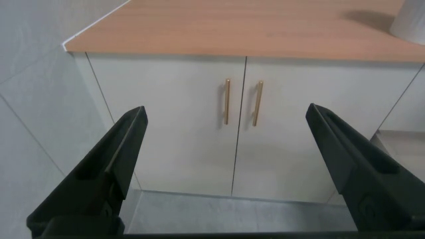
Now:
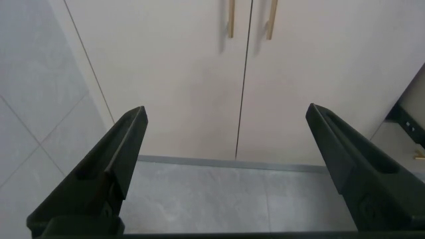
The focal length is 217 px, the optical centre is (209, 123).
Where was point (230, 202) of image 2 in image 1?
[227, 230]
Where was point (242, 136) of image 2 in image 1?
[236, 180]
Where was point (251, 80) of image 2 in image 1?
[242, 146]
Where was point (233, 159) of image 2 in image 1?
[229, 194]
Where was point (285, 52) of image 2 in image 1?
[267, 131]
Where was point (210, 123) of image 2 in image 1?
[210, 171]
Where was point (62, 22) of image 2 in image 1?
[99, 108]
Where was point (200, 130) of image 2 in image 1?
[203, 176]
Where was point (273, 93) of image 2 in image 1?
[259, 154]
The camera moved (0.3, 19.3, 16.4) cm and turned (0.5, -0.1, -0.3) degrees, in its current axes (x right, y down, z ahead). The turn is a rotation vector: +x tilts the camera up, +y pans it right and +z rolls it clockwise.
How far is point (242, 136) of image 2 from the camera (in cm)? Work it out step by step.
Same point in image 1: (236, 180)
Lens distortion: small
Without the rotation = (236, 180) rotated by (-0.5, 0.1, 0.3) degrees = (236, 182)
Shift in y = 182 − 136 = 46 px
Pixels from centre = 182 − 123 = 59 px
Depth = (focal length × move down − pixels from centre × move ahead) / shift = (217 × 19.3 − 59 × 16.4) / 46 = (4188.1 − 967.6) / 46 = 3220.5 / 46 = 70.0 cm
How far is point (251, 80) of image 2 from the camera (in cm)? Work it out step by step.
Same point in image 1: (242, 146)
Lens distortion: small
Without the rotation = (242, 146) rotated by (-0.5, 0.1, 0.3) degrees = (242, 148)
Shift in y = 148 − 80 = 68 px
Pixels from centre = 148 − 123 = 25 px
Depth = (focal length × move down − pixels from centre × move ahead) / shift = (217 × 19.3 − 25 × 16.4) / 68 = (4188.1 − 410) / 68 = 3778.1 / 68 = 55.6 cm
